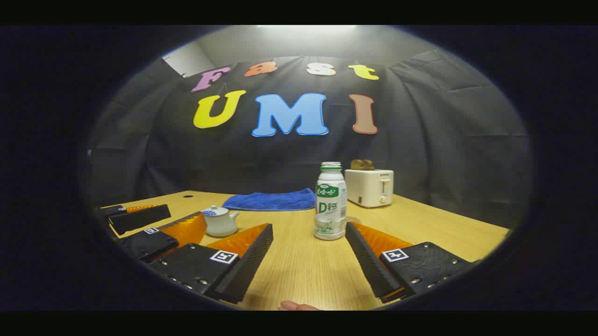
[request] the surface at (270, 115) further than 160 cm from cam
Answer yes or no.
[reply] No.
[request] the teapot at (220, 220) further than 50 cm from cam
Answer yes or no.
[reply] No.
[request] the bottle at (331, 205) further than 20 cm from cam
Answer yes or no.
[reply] Yes.
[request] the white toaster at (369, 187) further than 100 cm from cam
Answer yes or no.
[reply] No.
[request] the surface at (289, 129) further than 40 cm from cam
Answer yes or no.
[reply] Yes.
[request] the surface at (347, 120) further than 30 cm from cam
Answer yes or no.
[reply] Yes.
